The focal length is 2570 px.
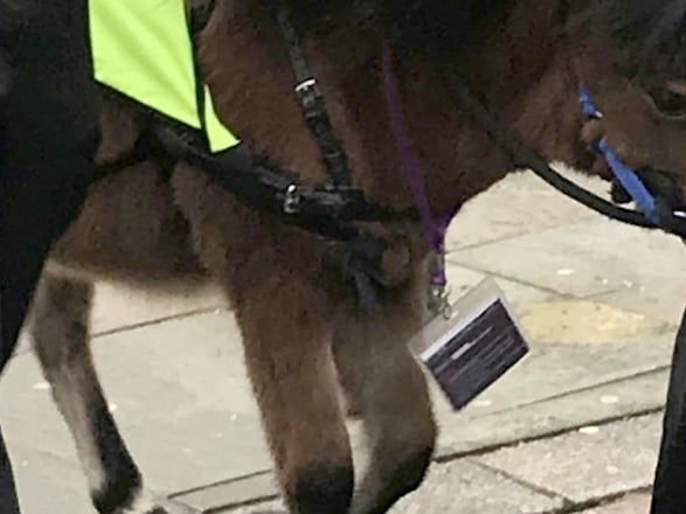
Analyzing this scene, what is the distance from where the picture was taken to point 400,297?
4.15 m

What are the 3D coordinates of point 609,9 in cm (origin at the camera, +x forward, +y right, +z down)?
(347, 36, -33)

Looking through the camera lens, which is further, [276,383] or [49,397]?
[49,397]

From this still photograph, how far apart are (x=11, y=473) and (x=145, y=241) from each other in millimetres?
1009

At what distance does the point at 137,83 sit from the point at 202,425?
5.43 ft

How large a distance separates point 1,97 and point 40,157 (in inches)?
4.7

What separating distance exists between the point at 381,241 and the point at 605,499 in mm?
1391

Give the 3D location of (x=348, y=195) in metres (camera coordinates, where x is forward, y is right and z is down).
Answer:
(3.84, 0.01, -0.09)

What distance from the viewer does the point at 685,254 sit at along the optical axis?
6794mm

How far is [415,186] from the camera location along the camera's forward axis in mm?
3856

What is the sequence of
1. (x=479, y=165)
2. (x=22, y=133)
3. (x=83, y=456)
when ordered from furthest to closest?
1. (x=83, y=456)
2. (x=479, y=165)
3. (x=22, y=133)

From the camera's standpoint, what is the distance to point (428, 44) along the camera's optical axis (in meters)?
3.67

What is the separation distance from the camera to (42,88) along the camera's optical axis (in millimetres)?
3246

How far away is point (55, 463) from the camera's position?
208 inches

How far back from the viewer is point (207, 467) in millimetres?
5291

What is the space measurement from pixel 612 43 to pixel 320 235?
2.10ft

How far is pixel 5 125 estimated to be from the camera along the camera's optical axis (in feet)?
10.5

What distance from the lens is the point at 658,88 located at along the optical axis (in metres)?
3.49

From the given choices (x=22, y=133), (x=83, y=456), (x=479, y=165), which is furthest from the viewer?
(x=83, y=456)

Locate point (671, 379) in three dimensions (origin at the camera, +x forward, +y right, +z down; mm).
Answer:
(4136, 525, 195)

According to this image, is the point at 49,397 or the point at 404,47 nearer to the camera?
the point at 404,47

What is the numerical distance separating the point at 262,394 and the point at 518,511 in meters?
1.18

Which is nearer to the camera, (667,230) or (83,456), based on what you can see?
(667,230)
